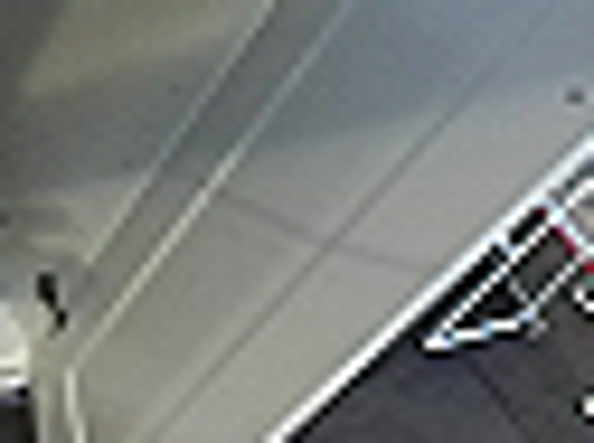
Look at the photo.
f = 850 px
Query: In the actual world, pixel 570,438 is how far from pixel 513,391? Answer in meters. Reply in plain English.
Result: Estimated: 0.17 m.
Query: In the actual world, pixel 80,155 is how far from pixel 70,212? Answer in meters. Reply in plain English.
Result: Estimated: 0.08 m.
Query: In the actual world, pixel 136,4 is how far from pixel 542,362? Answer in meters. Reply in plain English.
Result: Estimated: 1.63 m.
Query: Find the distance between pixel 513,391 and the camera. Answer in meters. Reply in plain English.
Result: It's roughly 2.09 m from the lens.
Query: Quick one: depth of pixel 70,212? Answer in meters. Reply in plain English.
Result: Approximately 1.13 m.
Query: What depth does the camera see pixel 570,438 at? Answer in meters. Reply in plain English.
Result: It's roughly 2.08 m from the lens.
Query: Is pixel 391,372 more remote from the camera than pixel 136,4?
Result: Yes.
